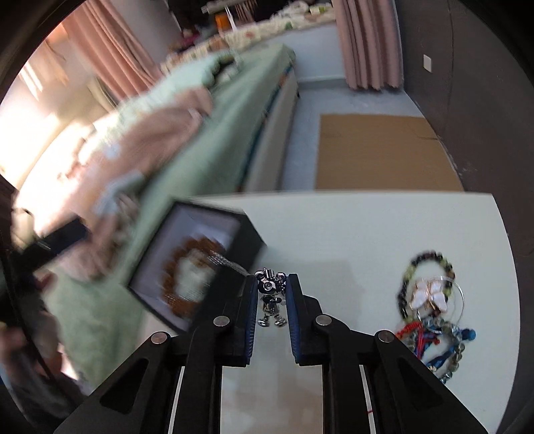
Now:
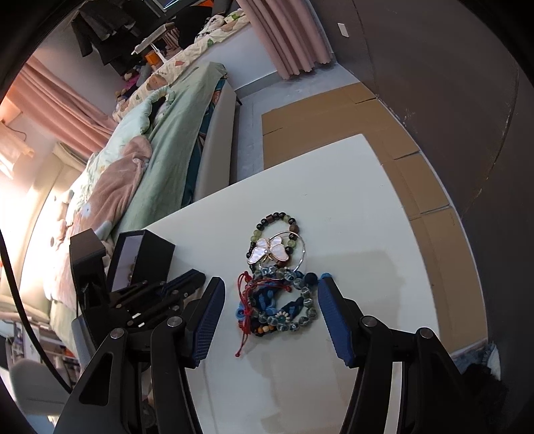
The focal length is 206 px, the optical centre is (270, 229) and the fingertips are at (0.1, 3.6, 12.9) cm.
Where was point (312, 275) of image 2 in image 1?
[466, 331]
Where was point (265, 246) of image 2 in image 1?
[425, 290]
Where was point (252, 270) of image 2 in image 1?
[403, 314]
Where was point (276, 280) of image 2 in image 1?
[434, 331]
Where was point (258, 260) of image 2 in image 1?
[420, 306]
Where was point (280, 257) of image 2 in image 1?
[441, 307]
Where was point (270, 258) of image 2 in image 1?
[430, 305]
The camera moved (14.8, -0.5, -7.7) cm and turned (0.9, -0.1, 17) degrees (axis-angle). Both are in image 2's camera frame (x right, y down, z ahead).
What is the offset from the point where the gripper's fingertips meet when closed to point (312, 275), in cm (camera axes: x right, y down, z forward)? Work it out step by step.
Match in image 1: (466, 331)
Lens distortion: too large to triangulate
Depth ≈ 17.0 cm
Right of the camera ≈ 3.6 cm
Down from the camera ≈ 3.9 cm
From the fingertips = (right, down, depth) - fingertips = (3.6, 3.9, 17.0) - (0.1, 3.6, 12.9) = (3.5, 0.3, 4.1) cm
Between the fingers? no
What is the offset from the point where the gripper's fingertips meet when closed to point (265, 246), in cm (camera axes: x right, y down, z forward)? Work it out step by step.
Match in image 1: (425, 290)
Lens distortion: too large to triangulate
Depth ≈ 21.1 cm
Right of the camera = (x - centre x) × depth / focal length = (265 - 270) × 21.1 / 206 = -0.5 cm
Down from the camera = (y - centre y) × depth / focal length = (246 - 229) × 21.1 / 206 = 1.7 cm
From the fingertips = (right, down, depth) - fingertips = (-0.5, 1.7, 21.1) - (0.1, 3.6, 12.9) = (-0.6, -1.9, 8.2) cm
Between the fingers? no
